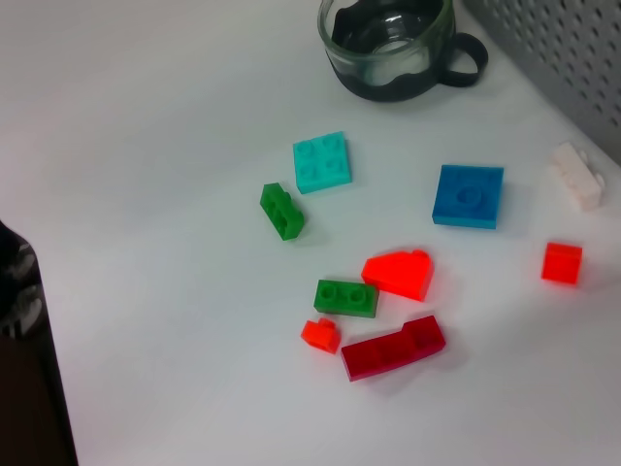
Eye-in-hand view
What is the depth value of the red cube at column 564, row 257?
27.8 centimetres
Estimate the actual length of the small green block at column 343, row 298.
3.2 centimetres
Not the length, the width: how wide is the small green block at column 343, row 298?
1.7 centimetres
Width across the blue block at column 469, row 189, please.
3.2 centimetres
Give an estimate of the distance between the small green block at column 343, row 298 and the blue block at column 469, row 189.
8.7 centimetres
